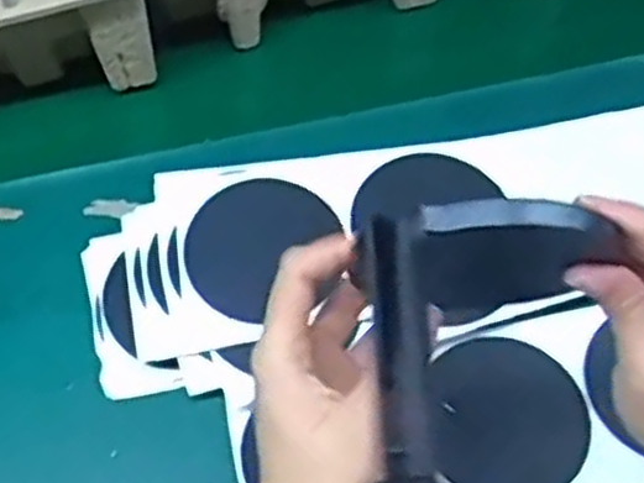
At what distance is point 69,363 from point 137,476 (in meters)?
0.08

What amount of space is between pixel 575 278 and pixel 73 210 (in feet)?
1.15

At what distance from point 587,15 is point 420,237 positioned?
0.48 meters

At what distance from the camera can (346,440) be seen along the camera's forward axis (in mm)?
358

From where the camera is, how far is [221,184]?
576 millimetres

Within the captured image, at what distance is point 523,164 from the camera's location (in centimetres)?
60.8

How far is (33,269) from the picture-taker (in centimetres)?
57.6

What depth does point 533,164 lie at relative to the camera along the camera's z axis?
608mm

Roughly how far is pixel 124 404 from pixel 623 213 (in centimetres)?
31.4

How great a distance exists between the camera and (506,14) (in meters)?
0.71

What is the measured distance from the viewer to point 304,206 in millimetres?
564

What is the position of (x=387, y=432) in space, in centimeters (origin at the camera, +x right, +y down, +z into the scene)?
(2.0, 5.9, 28.9)

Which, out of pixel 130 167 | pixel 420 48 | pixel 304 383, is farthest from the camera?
pixel 420 48

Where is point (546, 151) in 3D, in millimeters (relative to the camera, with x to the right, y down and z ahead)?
(143, -58, 601)

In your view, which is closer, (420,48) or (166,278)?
(166,278)

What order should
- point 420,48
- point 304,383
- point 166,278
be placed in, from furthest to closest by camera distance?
point 420,48 > point 166,278 > point 304,383

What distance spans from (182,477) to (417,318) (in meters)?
0.26

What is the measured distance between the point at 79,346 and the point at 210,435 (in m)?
0.10

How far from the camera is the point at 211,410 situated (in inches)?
20.41

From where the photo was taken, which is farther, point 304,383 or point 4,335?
point 4,335

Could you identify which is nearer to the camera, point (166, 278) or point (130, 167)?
point (166, 278)

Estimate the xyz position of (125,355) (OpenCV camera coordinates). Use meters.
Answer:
(-0.116, 0.067, 0.537)

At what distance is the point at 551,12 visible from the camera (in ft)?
2.35
